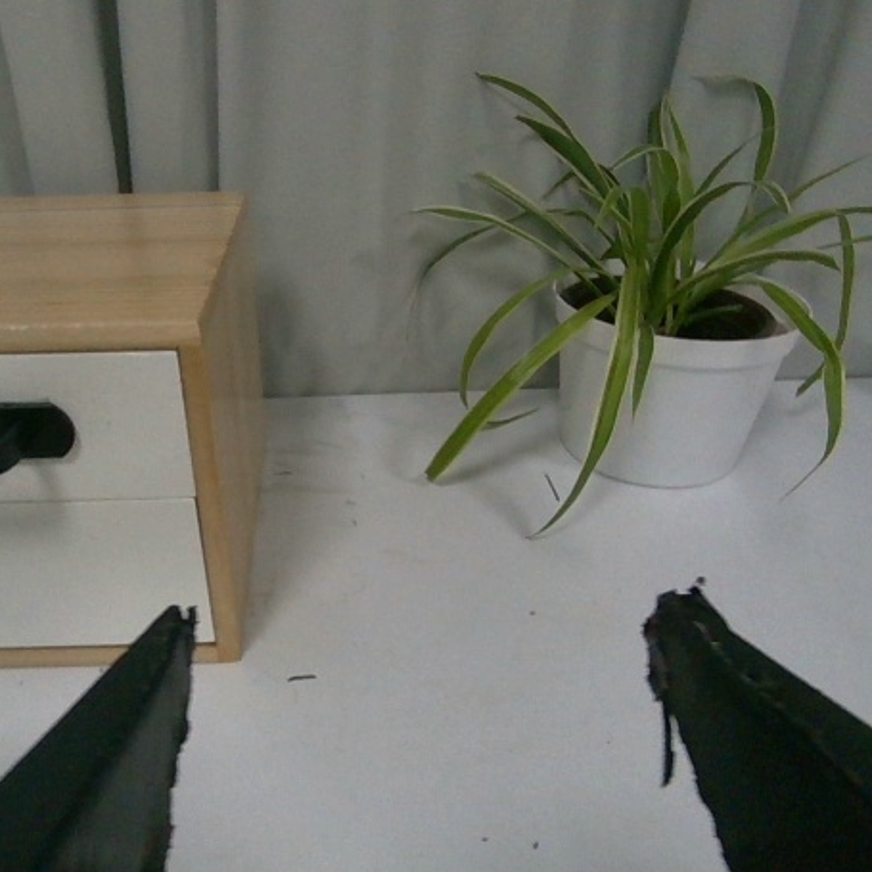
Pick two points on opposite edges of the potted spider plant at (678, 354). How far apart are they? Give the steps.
Real size ≈ 27.1 cm
Opposite edges: (677, 484), (680, 120)
Size in the image = √((680 - 677)² + (484 - 120)²) = 364 px
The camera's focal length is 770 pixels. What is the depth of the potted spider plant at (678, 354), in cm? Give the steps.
Distance = focal length · real size / size in the image = 770 · 27.1 / 364 = 57.3 cm
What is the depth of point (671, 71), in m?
0.56
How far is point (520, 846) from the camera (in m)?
0.34
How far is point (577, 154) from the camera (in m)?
0.59
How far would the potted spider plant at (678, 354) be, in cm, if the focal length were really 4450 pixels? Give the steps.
Distance = focal length · real size / size in the image = 4450 · 27.1 / 364 = 331.3 cm
